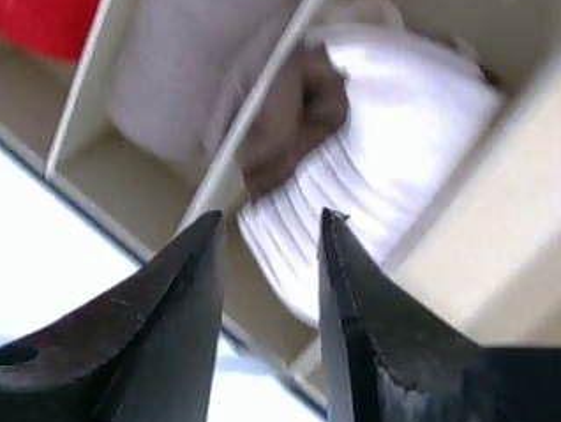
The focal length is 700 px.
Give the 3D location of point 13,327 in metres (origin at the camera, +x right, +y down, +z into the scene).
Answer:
(-0.150, 0.065, 0.398)

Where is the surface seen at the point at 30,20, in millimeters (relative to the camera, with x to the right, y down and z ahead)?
(-84, -64, 230)

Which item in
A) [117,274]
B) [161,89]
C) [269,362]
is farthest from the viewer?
[117,274]

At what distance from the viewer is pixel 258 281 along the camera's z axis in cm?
26.6

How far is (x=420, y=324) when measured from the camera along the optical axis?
3.52 inches

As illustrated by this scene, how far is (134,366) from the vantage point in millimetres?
75

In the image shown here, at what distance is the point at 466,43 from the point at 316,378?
0.124 m

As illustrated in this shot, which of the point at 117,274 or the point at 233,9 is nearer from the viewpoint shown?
the point at 233,9

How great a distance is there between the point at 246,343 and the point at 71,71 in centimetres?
13.5

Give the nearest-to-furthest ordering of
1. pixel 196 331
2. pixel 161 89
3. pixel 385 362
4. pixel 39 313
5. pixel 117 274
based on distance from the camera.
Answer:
pixel 385 362 → pixel 196 331 → pixel 161 89 → pixel 117 274 → pixel 39 313

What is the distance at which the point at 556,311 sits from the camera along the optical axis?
0.784 ft

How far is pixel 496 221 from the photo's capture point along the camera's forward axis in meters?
0.235

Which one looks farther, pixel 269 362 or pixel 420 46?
pixel 269 362

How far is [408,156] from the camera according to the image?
190 millimetres

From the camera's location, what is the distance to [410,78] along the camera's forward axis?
0.180 meters

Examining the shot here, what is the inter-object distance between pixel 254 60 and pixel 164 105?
0.037 metres

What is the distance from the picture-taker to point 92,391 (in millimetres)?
63

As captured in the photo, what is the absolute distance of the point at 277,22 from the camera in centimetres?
20.2

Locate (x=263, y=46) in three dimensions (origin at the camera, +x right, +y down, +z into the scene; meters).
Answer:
(-0.005, -0.049, 0.205)

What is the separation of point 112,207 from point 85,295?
0.110 m

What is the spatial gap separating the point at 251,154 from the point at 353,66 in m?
0.046

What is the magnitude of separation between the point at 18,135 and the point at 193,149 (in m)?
0.074

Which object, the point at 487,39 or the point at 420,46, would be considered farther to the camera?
the point at 487,39
